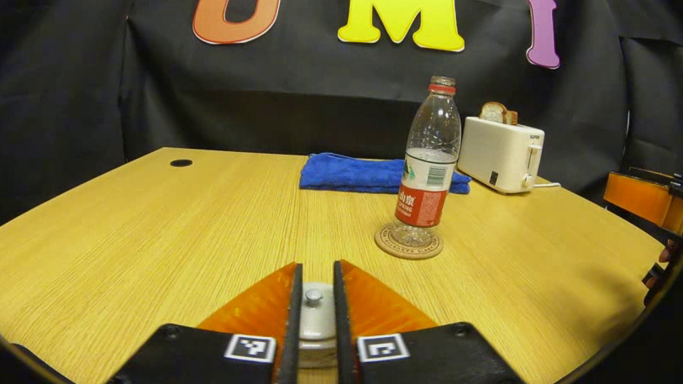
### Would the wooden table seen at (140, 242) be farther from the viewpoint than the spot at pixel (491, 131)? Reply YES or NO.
NO

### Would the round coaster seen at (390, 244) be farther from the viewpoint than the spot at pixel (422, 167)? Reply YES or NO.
YES

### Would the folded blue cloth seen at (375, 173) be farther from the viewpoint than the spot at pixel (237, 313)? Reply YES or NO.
YES

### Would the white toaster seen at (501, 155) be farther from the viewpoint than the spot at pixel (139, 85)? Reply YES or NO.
NO

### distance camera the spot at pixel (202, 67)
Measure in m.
0.589m

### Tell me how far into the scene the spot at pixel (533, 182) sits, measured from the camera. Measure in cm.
48.5cm

